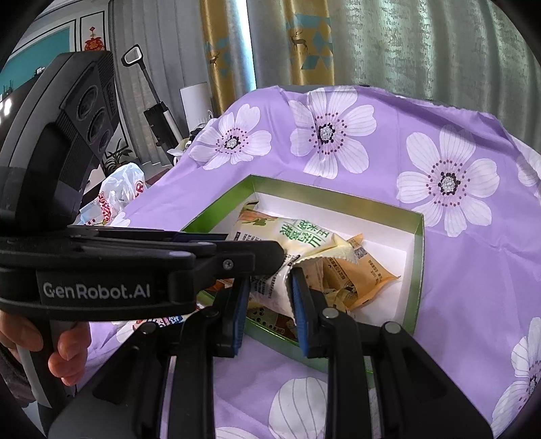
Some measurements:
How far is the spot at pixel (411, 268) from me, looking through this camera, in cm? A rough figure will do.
19 cm.
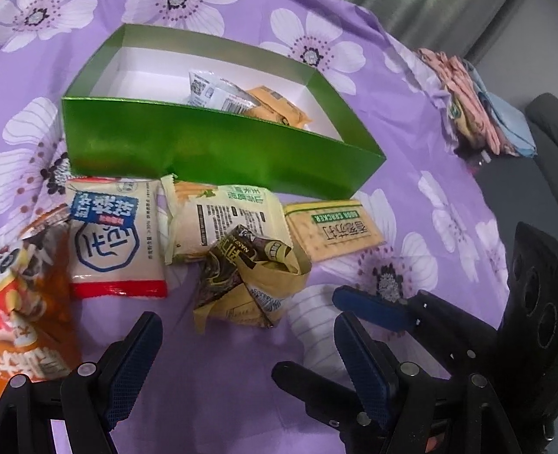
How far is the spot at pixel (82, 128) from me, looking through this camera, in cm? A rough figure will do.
13 cm.
